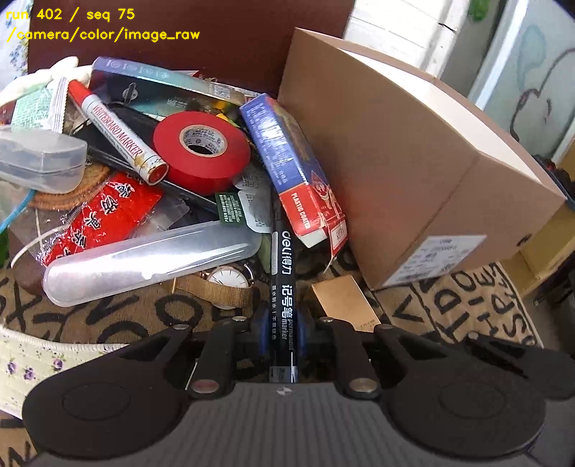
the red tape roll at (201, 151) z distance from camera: 170 mm
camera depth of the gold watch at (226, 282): 155 mm
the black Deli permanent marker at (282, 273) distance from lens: 141 mm
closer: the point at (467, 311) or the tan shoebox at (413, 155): The tan shoebox at (413, 155)
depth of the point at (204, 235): 157 mm
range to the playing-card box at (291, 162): 141 mm
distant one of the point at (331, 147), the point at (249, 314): The point at (331, 147)
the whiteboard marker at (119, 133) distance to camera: 137 mm
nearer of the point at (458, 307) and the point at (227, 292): The point at (227, 292)
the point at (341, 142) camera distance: 199 mm
